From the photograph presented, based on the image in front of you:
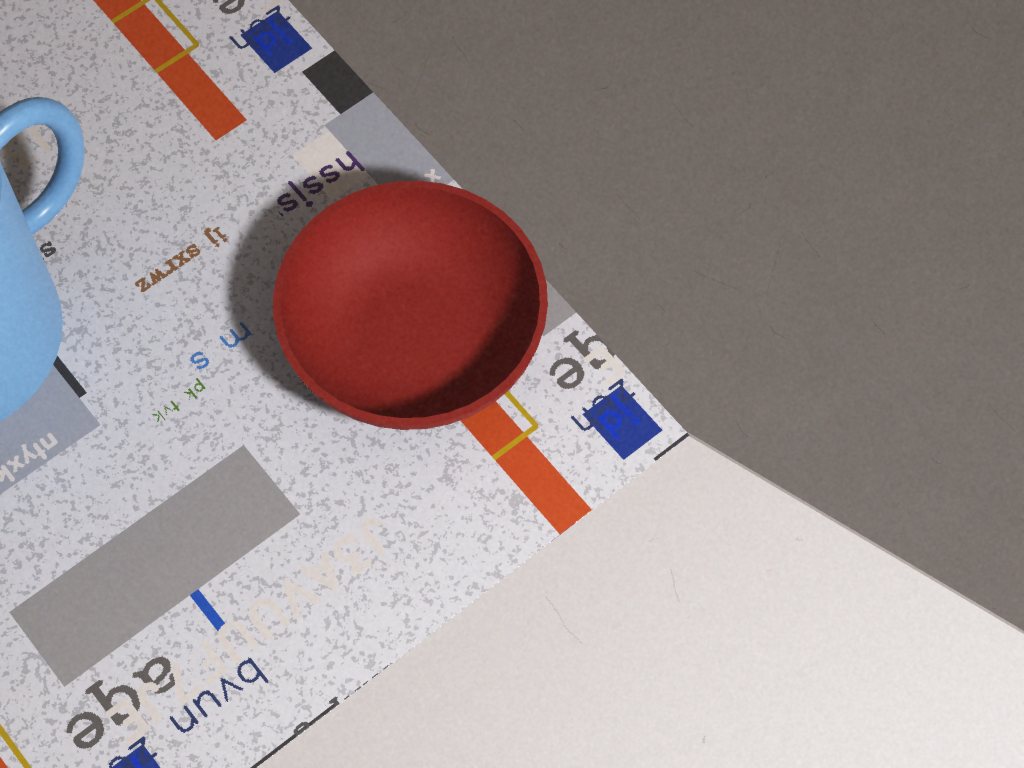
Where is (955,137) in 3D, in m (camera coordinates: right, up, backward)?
(0.423, 0.235, -1.897)

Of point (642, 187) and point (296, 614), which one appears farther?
point (642, 187)

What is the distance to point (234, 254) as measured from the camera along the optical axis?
783 millimetres

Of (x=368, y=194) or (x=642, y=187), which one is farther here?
(x=642, y=187)

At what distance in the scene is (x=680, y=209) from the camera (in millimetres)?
1862

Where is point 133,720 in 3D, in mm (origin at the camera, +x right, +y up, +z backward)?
(-134, -119, -704)

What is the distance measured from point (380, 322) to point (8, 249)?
0.148 meters

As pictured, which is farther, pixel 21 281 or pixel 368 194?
pixel 368 194

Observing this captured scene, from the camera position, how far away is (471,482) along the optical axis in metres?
0.743

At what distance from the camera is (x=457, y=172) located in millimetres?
1878

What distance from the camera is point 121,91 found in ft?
2.671

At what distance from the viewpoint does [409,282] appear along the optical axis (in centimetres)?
77.3

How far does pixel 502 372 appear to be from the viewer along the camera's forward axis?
2.452 ft

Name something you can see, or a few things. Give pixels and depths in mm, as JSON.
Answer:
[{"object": "bowl", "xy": [410, 304], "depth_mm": 769}]

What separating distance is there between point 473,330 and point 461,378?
21 millimetres

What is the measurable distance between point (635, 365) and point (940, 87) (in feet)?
1.391

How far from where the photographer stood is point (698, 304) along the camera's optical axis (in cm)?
182.1

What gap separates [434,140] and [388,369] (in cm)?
115.7
